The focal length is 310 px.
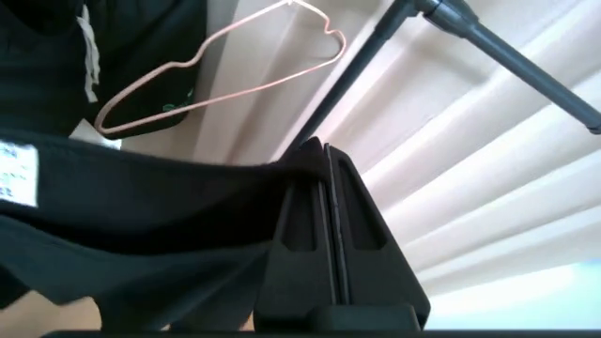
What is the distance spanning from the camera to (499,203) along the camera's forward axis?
35.40 inches

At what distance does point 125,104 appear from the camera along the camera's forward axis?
0.643 meters

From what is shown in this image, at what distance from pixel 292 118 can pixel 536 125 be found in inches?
22.01

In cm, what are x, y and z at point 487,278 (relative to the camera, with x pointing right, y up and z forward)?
(74.5, -43.5, 118.2)

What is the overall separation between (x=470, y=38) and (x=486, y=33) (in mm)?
18

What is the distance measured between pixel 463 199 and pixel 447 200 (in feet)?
0.147

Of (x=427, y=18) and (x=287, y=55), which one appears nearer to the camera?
(x=427, y=18)

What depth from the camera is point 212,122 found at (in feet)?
2.741

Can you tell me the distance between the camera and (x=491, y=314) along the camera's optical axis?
3.500 feet

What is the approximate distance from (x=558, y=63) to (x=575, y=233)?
2.065 ft

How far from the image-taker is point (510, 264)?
1106 millimetres

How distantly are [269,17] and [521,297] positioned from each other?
3.896ft

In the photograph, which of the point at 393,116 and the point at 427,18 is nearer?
the point at 427,18

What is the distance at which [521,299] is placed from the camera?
3.365 ft

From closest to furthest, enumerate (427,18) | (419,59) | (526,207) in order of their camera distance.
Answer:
(427,18), (419,59), (526,207)

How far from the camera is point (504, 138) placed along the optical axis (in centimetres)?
72.6

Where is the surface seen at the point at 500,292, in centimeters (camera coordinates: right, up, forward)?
(74.1, -45.8, 110.3)

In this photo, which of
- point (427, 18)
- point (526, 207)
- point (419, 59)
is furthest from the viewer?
point (526, 207)

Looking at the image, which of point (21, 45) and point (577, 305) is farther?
point (577, 305)

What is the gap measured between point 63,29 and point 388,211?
37.96 inches

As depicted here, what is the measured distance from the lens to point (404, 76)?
25.81 inches

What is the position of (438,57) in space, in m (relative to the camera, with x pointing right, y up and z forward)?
(0.279, 0.219, 0.604)

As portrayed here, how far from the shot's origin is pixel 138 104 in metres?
0.670
